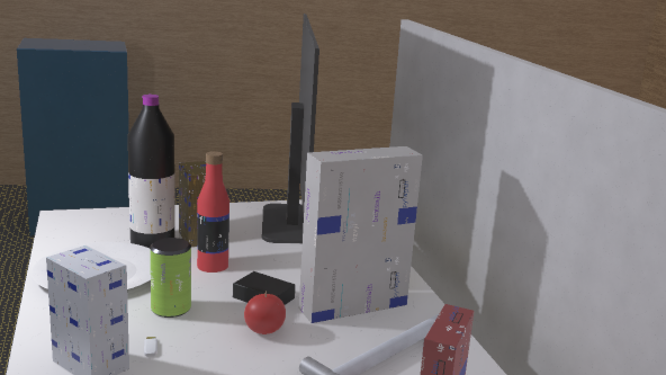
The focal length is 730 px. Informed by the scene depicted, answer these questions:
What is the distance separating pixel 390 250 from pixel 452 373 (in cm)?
40.5

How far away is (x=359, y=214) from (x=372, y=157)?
0.101 m

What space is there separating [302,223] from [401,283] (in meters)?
0.409

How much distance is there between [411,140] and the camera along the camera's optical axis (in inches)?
68.51

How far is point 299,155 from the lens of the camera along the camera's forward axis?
1606 mm

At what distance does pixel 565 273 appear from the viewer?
1.144 meters

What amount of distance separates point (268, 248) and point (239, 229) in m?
0.120

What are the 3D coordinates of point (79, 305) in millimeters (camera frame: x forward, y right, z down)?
(1042, -349, 163)

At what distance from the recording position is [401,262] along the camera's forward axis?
4.288ft

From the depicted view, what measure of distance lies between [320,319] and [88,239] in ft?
1.864

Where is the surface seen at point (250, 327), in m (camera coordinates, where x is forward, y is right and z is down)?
(1.208, -0.134, 0.228)

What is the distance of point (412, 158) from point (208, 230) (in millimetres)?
425

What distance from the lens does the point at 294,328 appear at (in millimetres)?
1249

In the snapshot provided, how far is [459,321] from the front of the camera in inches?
37.48

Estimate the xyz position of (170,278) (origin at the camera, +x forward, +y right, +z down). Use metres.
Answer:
(1.235, -0.268, 0.151)

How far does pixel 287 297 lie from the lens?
4.344ft

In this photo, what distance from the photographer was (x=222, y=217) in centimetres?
140.3

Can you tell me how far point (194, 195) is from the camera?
1502mm
